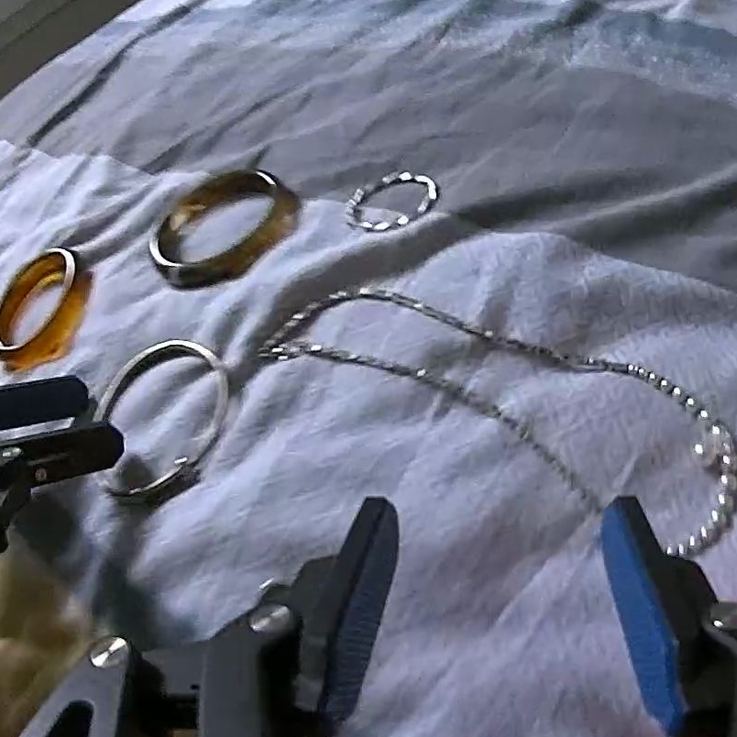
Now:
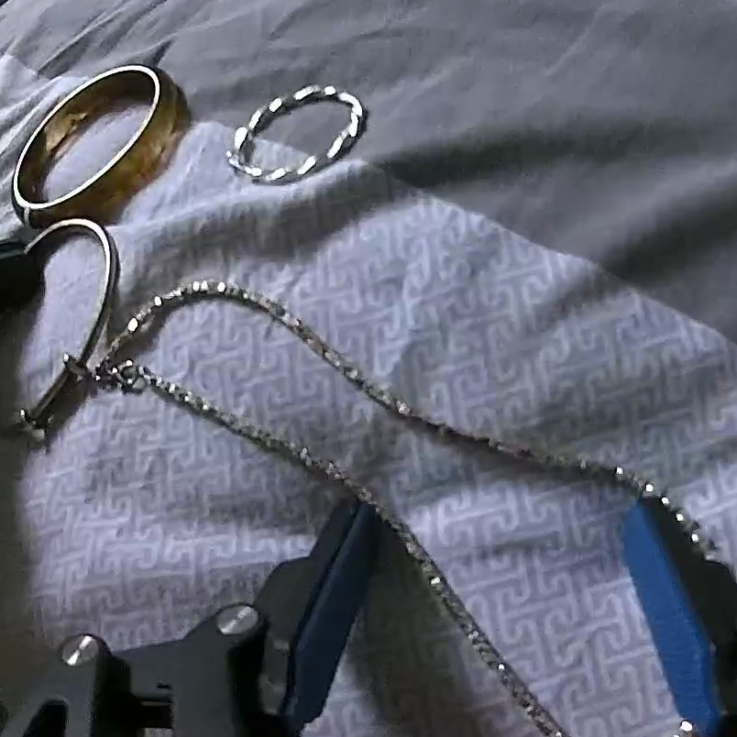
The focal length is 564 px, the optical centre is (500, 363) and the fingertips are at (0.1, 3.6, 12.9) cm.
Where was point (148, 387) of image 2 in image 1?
[305, 354]
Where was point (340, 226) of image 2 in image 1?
[436, 251]
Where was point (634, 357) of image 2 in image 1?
[628, 292]
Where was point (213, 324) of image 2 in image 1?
[354, 313]
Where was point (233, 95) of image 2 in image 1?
[336, 182]
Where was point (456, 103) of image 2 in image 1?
[498, 175]
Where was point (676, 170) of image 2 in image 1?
[640, 197]
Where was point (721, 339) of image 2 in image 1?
[681, 277]
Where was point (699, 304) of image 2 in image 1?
[663, 263]
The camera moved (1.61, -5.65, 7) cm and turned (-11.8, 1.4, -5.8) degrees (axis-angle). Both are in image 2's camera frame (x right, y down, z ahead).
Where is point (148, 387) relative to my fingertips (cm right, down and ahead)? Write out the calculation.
Match in image 1: (305, 354)
Lens distortion: large, but it has little effect on this depth
Corrected for the turn = (305, 354) rotated by (11.8, -1.4, 5.8) degrees = (292, 214)
Shift in y = 214 - 387 = -173 px
Pixels from centre = 214 - 363 = -149 px
Depth = (focal length * move down - pixels from centre * move ahead) / shift = (564 * (-5.65) - (-149) * 7) / (-173) = (-3186.6 - (-1043)) / (-173) = -2143.6 / (-173) = 12.4 cm
Right of the camera: about -9.1 cm
Down from the camera: about 0.6 cm
Offset = (right, down, depth) - fingertips = (-9.1, 0.6, 12.4) - (0.1, 3.6, 12.9) = (-9.2, -3.0, -0.5) cm
Between the fingers? no
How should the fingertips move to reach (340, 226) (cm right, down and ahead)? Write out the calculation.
Match in image 1: (436, 251)
Lens distortion: small
Corrected for the turn = (436, 251) rotated by (11.8, -1.4, 5.8) degrees = (436, 116)
Shift in y = 116 - 226 = -110 px
Pixels from centre = 116 - 363 = -247 px
Depth = (focal length * move down - pixels from centre * move ahead) / shift = (564 * (-5.65) - (-247) * 7) / (-110) = (-3186.6 - (-1729)) / (-110) = -1457.6 / (-110) = 13.3 cm
Right of the camera: about -4.0 cm
Down from the camera: about -3.4 cm
Offset = (right, down, depth) - fingertips = (-4.0, -3.4, 13.3) - (0.1, 3.6, 12.9) = (-4.1, -7.0, 0.4) cm
Between the fingers? no
